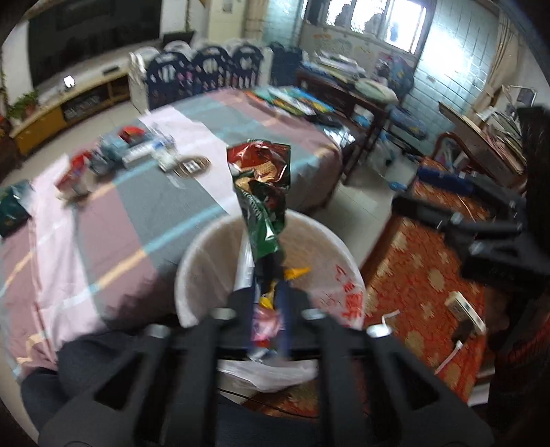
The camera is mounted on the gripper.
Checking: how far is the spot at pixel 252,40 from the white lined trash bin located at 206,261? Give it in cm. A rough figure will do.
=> 304cm
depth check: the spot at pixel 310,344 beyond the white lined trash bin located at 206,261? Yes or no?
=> No
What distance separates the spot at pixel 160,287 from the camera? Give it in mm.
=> 283mm
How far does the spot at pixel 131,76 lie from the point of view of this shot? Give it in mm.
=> 1324mm
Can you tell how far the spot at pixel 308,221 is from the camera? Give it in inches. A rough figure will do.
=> 15in
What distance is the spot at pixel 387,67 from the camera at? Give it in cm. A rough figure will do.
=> 119cm
